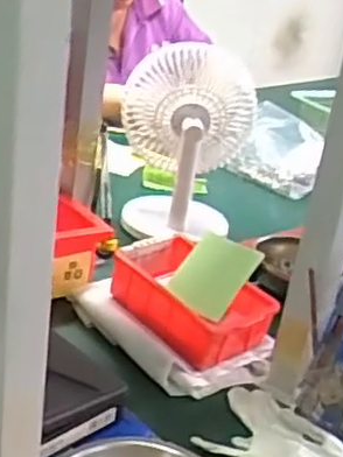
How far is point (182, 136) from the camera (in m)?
0.904
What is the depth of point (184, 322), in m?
0.735
